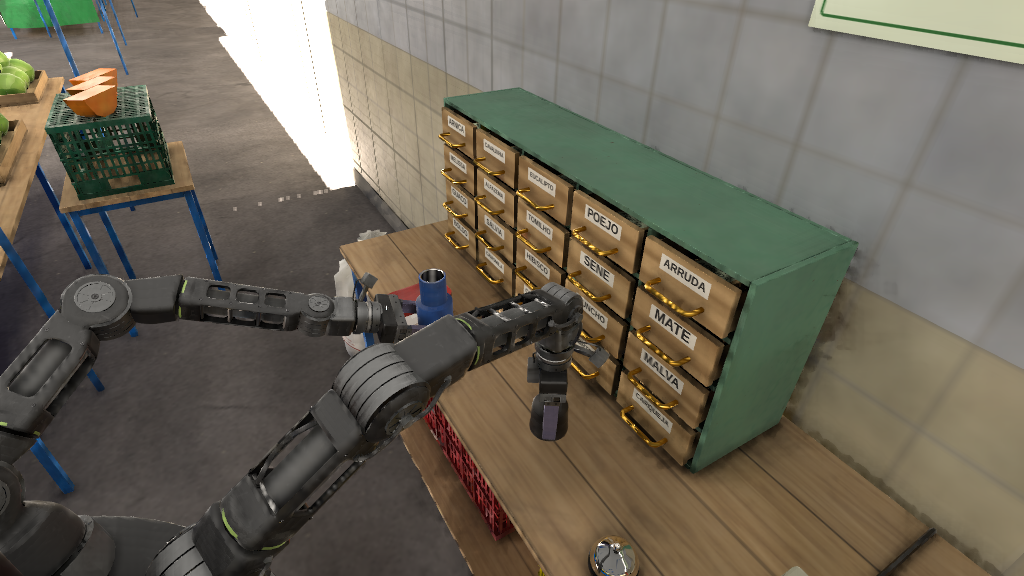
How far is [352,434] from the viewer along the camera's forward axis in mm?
606

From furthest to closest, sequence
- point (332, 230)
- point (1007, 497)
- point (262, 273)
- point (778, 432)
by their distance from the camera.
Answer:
point (332, 230) > point (262, 273) > point (778, 432) > point (1007, 497)

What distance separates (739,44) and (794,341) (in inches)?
23.26

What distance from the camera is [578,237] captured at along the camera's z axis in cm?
106.2

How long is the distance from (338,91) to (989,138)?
12.678 feet

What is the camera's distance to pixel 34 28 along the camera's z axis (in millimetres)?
9142

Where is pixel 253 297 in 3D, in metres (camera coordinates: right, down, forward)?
(-0.472, 0.017, 0.980)

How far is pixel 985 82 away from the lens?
757mm

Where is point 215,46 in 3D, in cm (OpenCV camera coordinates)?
(-454.1, -369.9, 821.8)

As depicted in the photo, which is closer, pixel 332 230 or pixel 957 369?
pixel 957 369

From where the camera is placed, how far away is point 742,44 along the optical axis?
1.06m

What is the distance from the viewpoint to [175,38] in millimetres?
8660

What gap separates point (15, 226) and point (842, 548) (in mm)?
2918

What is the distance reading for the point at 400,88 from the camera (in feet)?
9.10

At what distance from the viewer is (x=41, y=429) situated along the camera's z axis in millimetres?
801

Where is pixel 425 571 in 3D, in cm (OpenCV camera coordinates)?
(-28.0, 91.8, 173.8)

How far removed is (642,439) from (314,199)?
348.6 centimetres

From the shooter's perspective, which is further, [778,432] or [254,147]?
[254,147]

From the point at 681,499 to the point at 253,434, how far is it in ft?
5.95

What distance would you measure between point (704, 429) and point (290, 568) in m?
1.46

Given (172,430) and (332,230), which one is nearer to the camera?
(172,430)

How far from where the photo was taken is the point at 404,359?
2.125 feet

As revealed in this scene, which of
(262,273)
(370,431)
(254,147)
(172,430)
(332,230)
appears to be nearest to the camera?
(370,431)
